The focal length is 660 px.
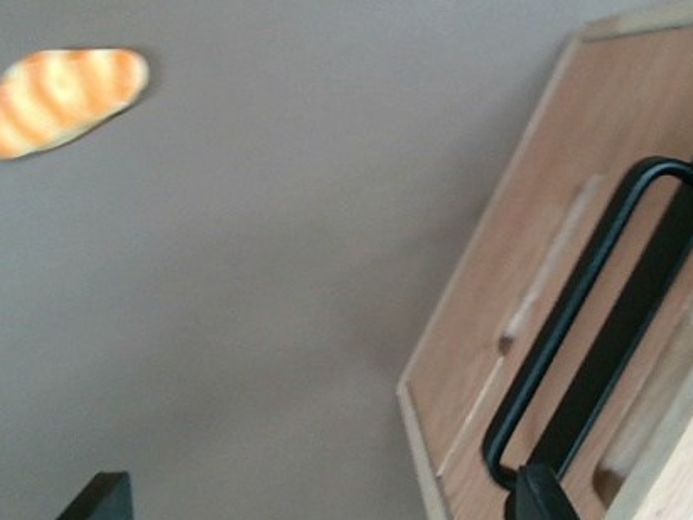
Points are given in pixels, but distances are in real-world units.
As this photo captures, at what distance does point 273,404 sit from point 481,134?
0.941ft

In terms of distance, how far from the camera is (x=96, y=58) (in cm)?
47.4

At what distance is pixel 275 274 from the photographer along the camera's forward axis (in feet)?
1.773

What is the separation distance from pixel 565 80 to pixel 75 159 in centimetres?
38.0

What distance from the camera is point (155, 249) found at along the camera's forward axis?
530mm

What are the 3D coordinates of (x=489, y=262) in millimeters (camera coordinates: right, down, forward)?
(105, 2, 478)

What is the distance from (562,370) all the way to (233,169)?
0.304 metres

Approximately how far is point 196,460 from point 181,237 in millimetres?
200

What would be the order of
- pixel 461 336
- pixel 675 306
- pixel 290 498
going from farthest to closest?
pixel 290 498, pixel 461 336, pixel 675 306

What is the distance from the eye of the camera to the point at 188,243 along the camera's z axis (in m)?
0.530

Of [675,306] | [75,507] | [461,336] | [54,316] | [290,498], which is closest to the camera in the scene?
[75,507]

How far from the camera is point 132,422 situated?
0.569 meters

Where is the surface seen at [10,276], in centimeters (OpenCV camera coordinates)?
(-26.8, 1.2, 53.0)

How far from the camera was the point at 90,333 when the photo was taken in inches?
21.50

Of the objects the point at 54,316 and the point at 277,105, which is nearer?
the point at 277,105

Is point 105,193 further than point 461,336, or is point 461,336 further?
point 105,193

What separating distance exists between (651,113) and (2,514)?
0.603 m

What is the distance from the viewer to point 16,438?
22.33 inches

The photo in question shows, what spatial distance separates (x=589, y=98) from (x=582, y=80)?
0.109 feet

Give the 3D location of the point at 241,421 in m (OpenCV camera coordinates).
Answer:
(-0.090, 0.139, 0.573)

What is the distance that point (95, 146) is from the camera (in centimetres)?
50.6

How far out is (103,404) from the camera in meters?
0.563

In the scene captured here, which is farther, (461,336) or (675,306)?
(461,336)
